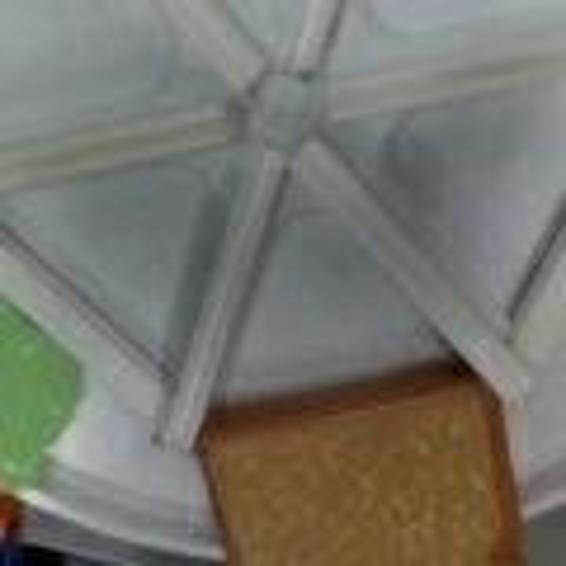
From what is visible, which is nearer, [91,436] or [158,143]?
[158,143]

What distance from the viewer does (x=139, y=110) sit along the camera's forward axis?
0.166m

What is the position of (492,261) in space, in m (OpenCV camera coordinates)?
(0.047, -0.011, 0.182)

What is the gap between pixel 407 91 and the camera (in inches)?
5.86

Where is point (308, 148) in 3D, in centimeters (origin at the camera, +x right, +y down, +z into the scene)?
(0.1, -3.4, 15.5)

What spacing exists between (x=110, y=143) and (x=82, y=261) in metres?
0.042

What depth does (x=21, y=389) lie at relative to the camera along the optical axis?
0.196 m

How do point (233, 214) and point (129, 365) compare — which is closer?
point (233, 214)

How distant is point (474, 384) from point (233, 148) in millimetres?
86

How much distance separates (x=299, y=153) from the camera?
0.156 metres

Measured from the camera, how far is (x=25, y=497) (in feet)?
0.685

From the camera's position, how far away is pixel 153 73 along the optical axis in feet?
0.540

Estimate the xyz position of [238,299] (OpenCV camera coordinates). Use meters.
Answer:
(-0.016, -0.001, 0.171)

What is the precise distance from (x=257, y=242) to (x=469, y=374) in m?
0.067

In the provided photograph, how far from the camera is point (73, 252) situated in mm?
186

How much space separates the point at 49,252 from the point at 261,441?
7.4cm

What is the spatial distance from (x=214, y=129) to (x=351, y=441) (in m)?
0.089

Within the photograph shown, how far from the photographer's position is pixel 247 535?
19.9 centimetres

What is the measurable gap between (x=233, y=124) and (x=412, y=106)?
3.8 centimetres

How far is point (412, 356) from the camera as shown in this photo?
19.4 cm

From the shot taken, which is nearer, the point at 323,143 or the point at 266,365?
the point at 323,143
